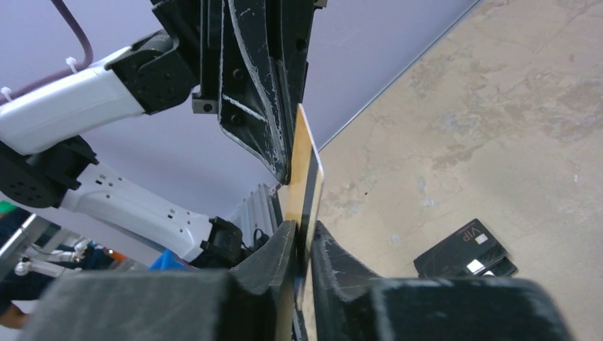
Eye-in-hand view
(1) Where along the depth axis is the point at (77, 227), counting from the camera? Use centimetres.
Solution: 72.6
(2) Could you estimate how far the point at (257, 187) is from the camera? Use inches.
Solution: 32.6
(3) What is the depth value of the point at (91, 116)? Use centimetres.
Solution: 31.7
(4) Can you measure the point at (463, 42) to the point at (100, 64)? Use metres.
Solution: 0.600
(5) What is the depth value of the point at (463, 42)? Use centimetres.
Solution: 59.0
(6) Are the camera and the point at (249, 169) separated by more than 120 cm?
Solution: nope
